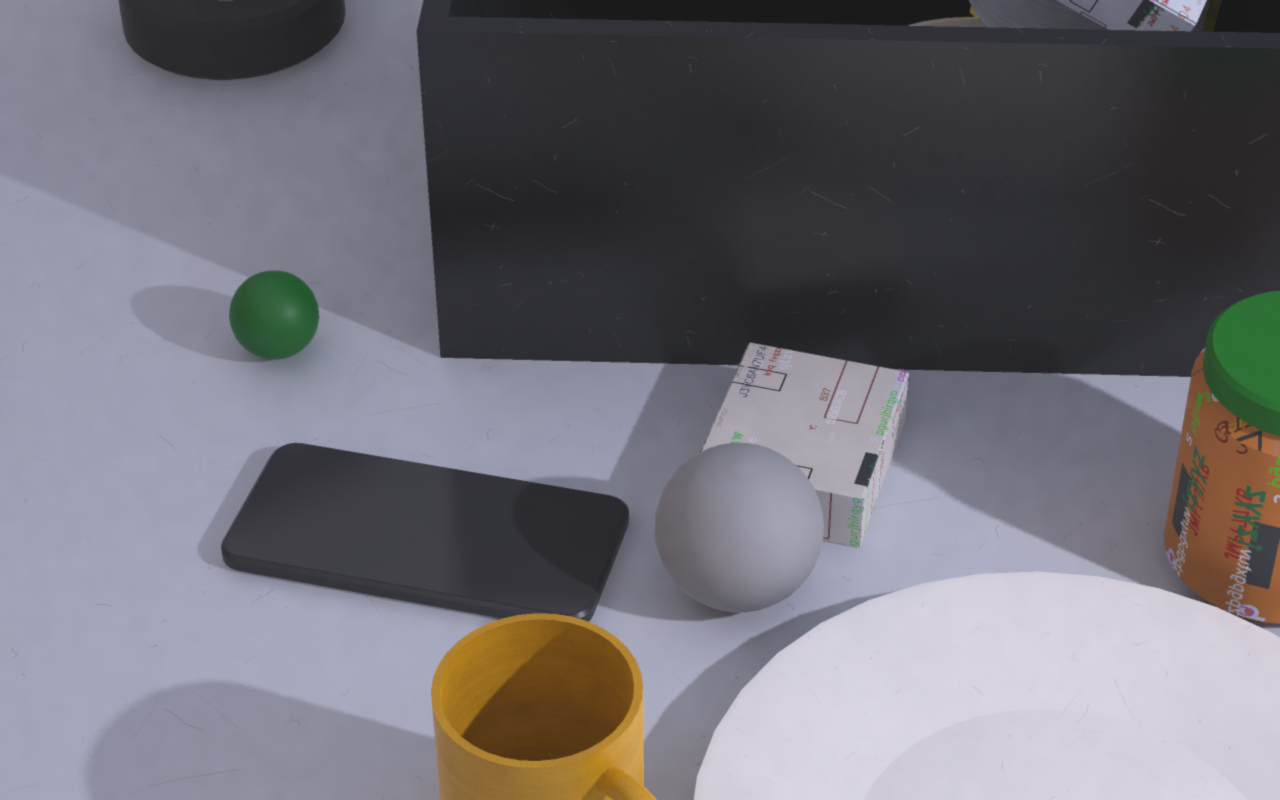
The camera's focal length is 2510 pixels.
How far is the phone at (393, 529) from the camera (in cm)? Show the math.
True span ≈ 15.7 cm
Endpoints: (243, 504), (611, 566)
Span in the image = √((611 − 243)² + (566 − 504)²) = 373 px
Depth = focal length × true span / span in the image = 2510 × 15.7 / 373 = 105.6 cm
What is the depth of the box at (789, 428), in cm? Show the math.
True span ≈ 7.4 cm
Endpoints: (721, 404), (888, 463)
Span in the image = √((888 − 721)² + (463 − 404)²) = 177 px
Depth = focal length × true span / span in the image = 2510 × 7.4 / 177 = 104.9 cm
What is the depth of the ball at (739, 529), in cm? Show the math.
True span ≈ 6.5 cm
Endpoints: (739, 443), (739, 611)
Span in the image = 611 − 443 = 168 px
Depth = focal length × true span / span in the image = 2510 × 6.5 / 168 = 97.1 cm
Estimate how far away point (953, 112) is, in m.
1.03
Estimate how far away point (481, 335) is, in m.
1.12
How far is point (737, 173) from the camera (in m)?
1.05
